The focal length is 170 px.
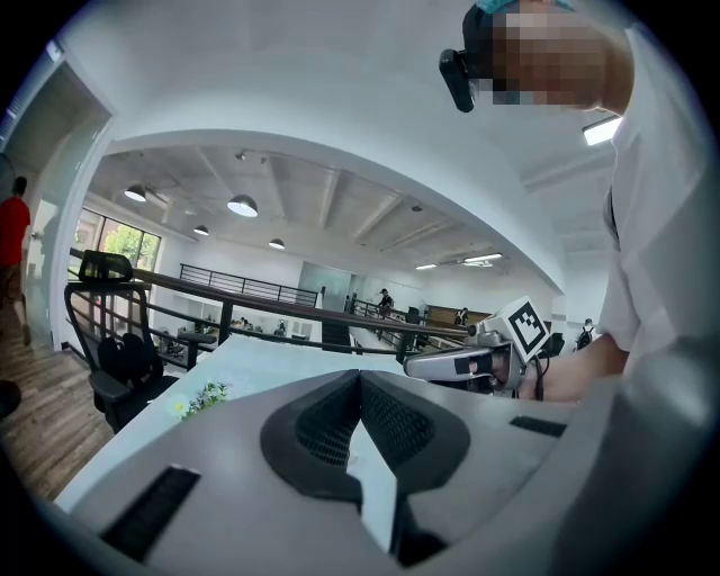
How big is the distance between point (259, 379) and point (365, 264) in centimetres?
620.7

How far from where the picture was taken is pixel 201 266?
512.6 centimetres

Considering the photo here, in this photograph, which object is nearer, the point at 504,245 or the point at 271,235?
the point at 504,245

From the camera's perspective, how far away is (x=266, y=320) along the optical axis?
569.6cm

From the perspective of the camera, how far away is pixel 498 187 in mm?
1586

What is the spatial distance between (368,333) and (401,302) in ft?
7.97

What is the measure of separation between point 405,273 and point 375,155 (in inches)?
238.08

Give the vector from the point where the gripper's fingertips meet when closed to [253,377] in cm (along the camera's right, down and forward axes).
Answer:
(-39.9, 27.8, 41.2)

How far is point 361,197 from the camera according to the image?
4035mm

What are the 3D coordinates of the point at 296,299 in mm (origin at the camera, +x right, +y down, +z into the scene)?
(-2413, 466, 6211)

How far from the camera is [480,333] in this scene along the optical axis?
206mm

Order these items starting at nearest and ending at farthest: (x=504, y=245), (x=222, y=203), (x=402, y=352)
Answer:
(x=402, y=352) < (x=504, y=245) < (x=222, y=203)

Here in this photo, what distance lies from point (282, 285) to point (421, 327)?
230.79 inches

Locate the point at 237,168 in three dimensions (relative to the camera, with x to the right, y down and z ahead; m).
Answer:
(-2.889, -2.834, 3.010)

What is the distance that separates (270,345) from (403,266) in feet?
21.56

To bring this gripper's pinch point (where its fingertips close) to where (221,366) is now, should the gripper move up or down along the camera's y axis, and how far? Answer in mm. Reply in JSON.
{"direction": "down", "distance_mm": 246}

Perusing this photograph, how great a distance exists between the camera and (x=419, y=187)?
4.265 feet

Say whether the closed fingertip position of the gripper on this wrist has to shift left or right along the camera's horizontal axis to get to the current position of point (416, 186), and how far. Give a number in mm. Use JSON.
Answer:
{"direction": "right", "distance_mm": 479}

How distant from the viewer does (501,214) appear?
5.242 feet

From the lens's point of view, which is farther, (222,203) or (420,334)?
(222,203)

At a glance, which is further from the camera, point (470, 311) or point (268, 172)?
point (470, 311)

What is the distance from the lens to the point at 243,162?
2.85m

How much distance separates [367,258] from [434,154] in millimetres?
5316

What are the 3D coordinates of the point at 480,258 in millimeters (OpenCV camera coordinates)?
(3455, -842, 4227)

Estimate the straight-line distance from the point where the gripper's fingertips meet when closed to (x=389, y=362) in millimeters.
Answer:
1011

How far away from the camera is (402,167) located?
119.4 cm

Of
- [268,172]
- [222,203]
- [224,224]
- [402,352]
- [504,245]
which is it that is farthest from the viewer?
[224,224]
